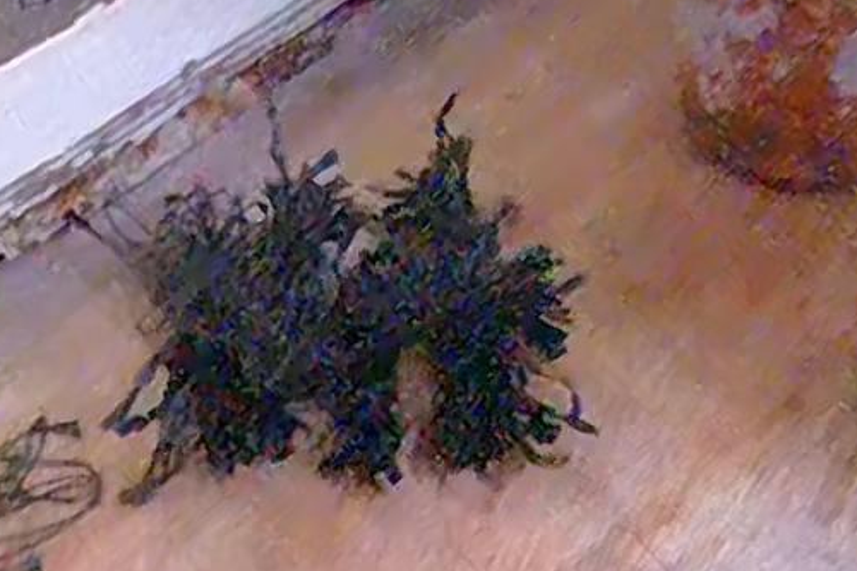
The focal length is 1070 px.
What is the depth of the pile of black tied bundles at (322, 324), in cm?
54.0
